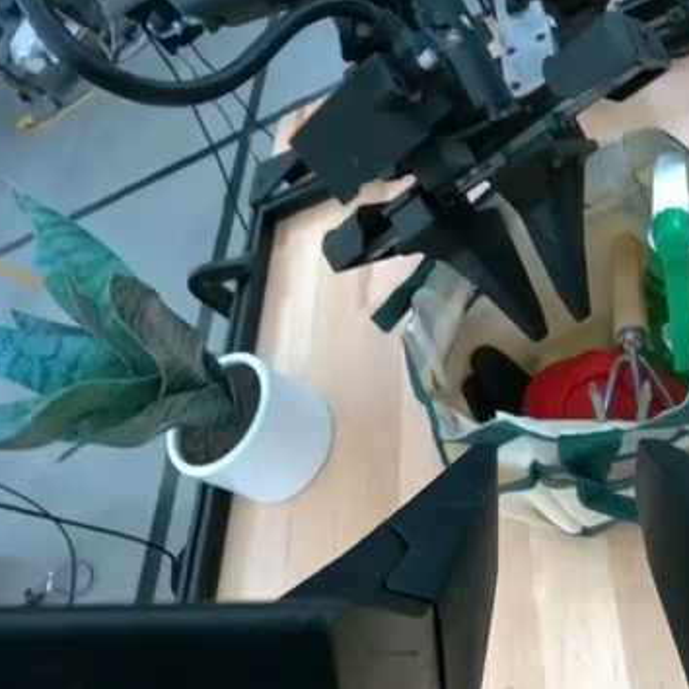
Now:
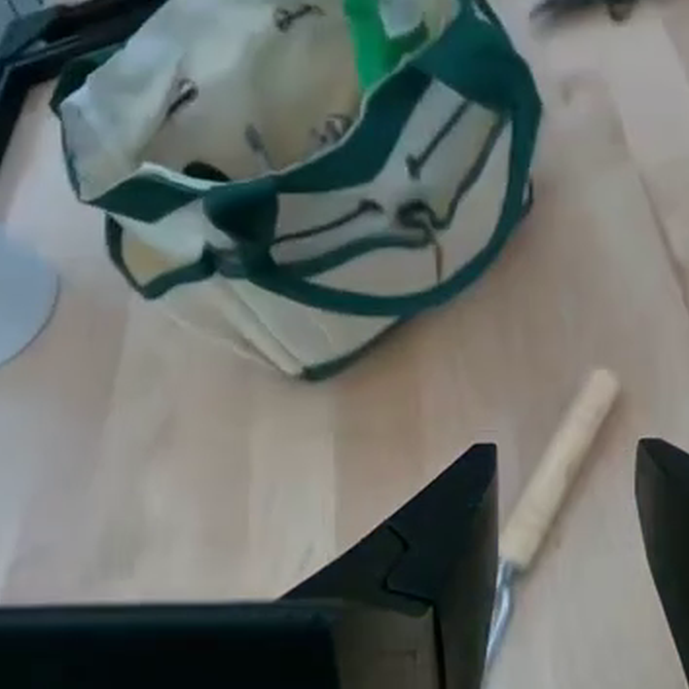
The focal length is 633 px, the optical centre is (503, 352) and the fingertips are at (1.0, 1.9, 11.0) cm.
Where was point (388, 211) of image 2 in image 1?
out of view
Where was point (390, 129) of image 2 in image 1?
out of view
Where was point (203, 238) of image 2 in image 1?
[532, 457]
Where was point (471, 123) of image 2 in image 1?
out of view
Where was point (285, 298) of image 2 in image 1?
[602, 513]
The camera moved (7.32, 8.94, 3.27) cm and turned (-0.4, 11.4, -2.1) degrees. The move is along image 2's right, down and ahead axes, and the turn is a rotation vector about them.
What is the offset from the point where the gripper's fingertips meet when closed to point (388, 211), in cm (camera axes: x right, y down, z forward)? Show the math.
In image 1: out of view, so can't triangulate
Estimated depth ≈ 24.9 cm
Right of the camera = (x − centre x) × depth ÷ focal length = (388 − 503) × 24.9 ÷ 633 = -4.5 cm
Down from the camera = (y − centre y) × depth ÷ focal length = (211 − 352) × 24.9 ÷ 633 = -5.5 cm
Offset = (right, down, depth) − fingertips = (-4.5, -5.5, 24.9) − (1.0, 1.9, 11.0) = (-5.5, -7.4, 13.9) cm
If I closed now, would that point be between the fingertips? no
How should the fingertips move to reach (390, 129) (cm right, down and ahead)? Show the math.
In image 1: out of view, so can't triangulate
Estimated depth ≈ 23.0 cm
Right of the camera = (x − centre x) × depth ÷ focal length = (390 − 503) × 23.0 ÷ 633 = -4.1 cm
Down from the camera = (y − centre y) × depth ÷ focal length = (129 − 352) × 23.0 ÷ 633 = -8.1 cm
Offset = (right, down, depth) − fingertips = (-4.1, -8.1, 23.0) − (1.0, 1.9, 11.0) = (-5.1, -10.0, 12.0) cm
If I closed now, would that point be between the fingertips? no
